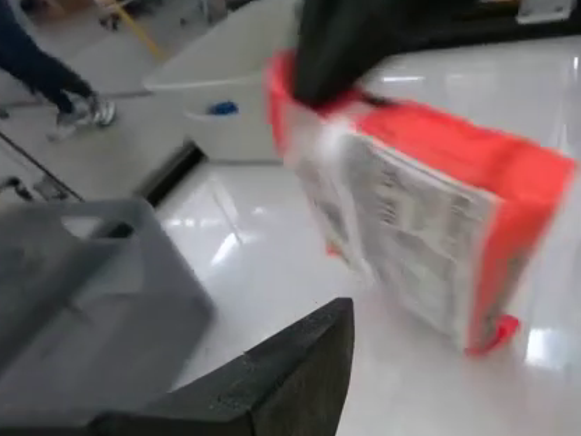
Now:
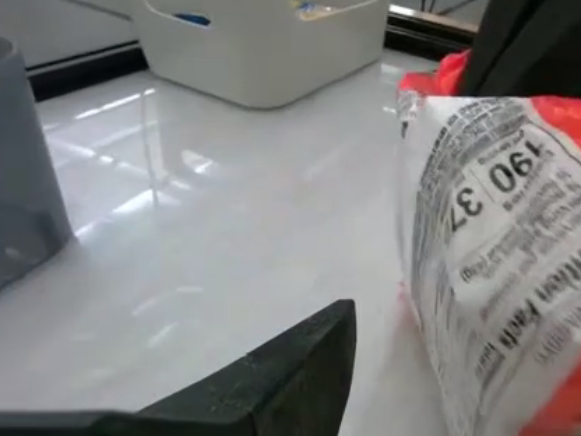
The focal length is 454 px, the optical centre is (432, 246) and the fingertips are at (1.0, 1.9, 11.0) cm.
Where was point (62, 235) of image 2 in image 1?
[208, 305]
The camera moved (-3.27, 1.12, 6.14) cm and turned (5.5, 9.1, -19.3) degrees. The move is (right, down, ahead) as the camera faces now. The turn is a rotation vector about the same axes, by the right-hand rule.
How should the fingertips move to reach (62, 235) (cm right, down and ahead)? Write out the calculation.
In image 1: (208, 305)
Lens distortion: small, but there's too little parallax to triangulate reliably
Depth ≈ 19.1 cm
Right of the camera ≈ -15.8 cm
Down from the camera ≈ -0.5 cm
From the fingertips = (right, down, depth) - fingertips = (-15.8, -0.5, 19.1) - (1.0, 1.9, 11.0) = (-16.8, -2.4, 8.1) cm
If I closed now, would that point be between the fingertips? no
